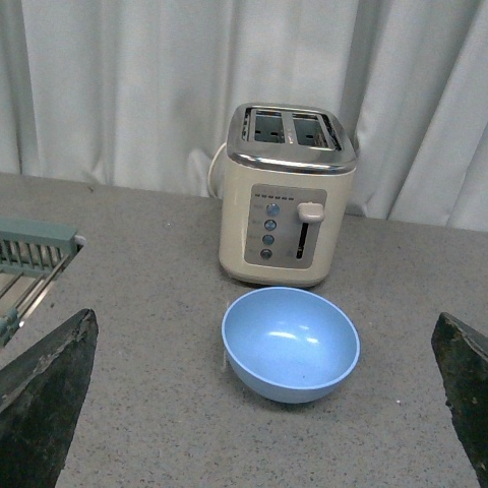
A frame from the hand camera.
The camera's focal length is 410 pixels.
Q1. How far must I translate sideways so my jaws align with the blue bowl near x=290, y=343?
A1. right by 0.066 metres

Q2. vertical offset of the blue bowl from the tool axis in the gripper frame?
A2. down by 0.253 metres

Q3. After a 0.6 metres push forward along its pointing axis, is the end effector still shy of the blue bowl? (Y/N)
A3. N

